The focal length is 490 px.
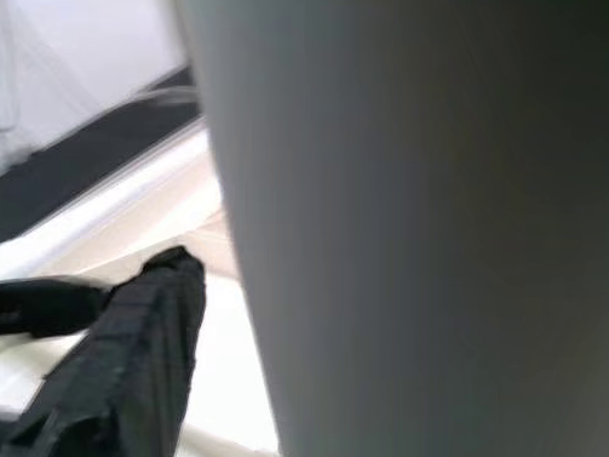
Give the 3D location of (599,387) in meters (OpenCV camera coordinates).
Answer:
(0.038, 0.021, 0.064)

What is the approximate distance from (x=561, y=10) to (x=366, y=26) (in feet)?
0.053

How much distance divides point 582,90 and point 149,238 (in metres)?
0.343

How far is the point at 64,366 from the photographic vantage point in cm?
6.5

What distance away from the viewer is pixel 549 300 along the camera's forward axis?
49mm

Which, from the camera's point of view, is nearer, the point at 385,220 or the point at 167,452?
the point at 385,220

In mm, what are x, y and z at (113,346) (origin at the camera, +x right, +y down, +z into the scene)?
(-27, 17, 68)

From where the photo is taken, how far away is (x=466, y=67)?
4.4 centimetres

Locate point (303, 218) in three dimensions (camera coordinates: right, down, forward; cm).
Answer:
(0.0, -0.1, 5.8)

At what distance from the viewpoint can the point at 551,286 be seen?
4.9 centimetres

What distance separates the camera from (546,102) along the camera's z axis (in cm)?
4.4

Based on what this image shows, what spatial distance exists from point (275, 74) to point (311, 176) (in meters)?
0.012

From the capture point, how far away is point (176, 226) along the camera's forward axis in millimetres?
380

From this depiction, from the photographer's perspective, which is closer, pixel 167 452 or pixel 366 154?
pixel 366 154

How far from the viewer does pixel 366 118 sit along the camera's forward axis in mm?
47

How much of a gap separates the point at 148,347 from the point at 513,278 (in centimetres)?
4.9

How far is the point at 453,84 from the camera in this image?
44 millimetres

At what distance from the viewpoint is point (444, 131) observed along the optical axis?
0.046m

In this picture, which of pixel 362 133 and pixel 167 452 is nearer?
pixel 362 133

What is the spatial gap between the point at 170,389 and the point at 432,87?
5.9cm
